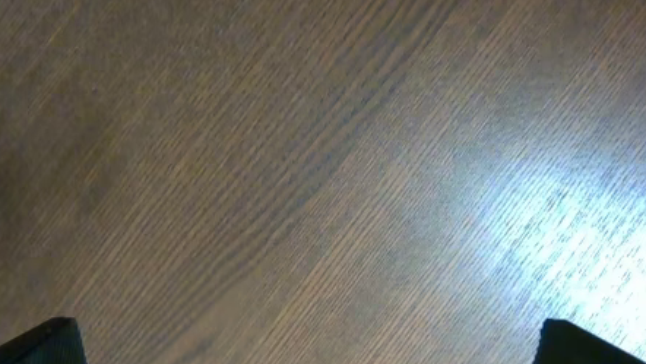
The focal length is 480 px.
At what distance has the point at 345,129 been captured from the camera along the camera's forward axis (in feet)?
0.791

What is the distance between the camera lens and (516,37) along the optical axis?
0.817ft

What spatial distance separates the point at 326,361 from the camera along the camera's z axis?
24.9 cm

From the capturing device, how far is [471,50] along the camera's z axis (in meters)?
0.246

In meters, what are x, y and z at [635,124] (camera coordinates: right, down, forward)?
(0.169, -0.031, 0.261)

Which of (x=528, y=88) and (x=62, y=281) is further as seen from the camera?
(x=528, y=88)

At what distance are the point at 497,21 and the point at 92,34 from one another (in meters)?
0.204

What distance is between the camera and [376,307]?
0.822 feet

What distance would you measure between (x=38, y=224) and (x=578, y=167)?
0.279 metres

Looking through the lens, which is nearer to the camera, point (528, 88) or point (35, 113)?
point (35, 113)

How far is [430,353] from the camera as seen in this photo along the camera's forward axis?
0.256 metres

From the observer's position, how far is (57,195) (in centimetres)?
22.6

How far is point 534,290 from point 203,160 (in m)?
0.188

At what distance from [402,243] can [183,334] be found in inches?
4.77

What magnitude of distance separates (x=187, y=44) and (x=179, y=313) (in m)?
0.134

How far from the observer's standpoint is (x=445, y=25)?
0.800 feet

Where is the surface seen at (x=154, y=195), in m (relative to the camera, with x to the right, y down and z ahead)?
(-0.084, 0.006, 0.232)

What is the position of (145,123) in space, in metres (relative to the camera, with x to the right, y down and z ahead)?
(-0.087, -0.029, 0.229)

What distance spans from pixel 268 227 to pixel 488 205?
0.382 feet

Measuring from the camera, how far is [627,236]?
266 mm
